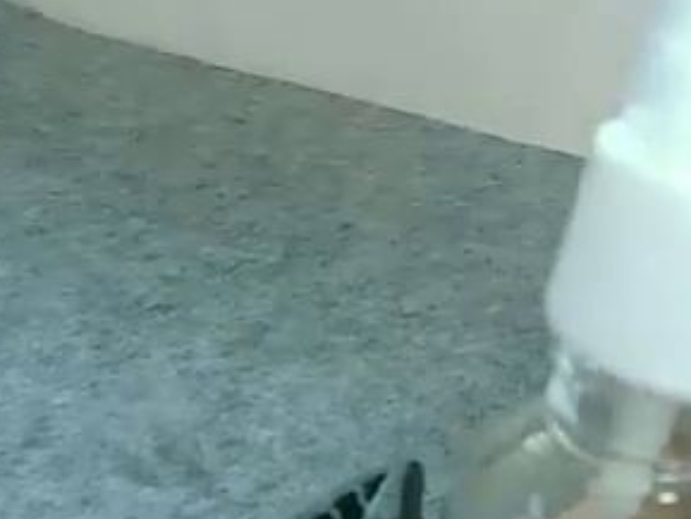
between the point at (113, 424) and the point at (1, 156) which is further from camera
the point at (1, 156)
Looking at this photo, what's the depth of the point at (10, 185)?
approximately 40.1 centimeters
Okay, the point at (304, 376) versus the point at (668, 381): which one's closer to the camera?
the point at (668, 381)
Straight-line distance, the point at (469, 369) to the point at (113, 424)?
approximately 8.7 centimeters
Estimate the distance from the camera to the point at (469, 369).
approximately 27.6 centimeters
